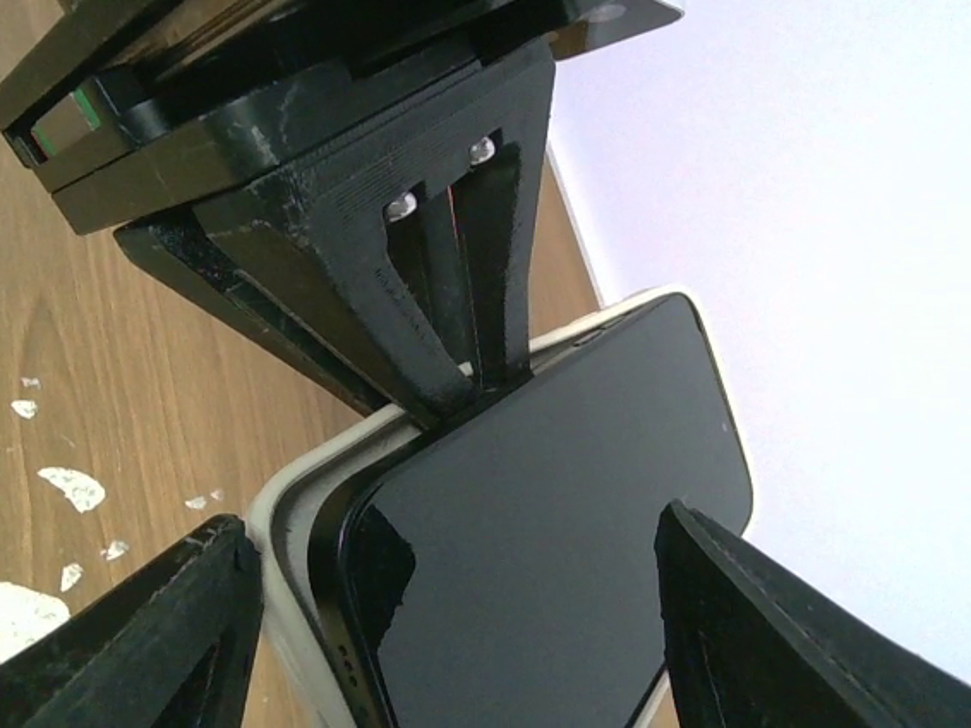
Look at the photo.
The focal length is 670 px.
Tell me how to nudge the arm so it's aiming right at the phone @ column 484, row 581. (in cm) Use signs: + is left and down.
(-0.4, 1.2)
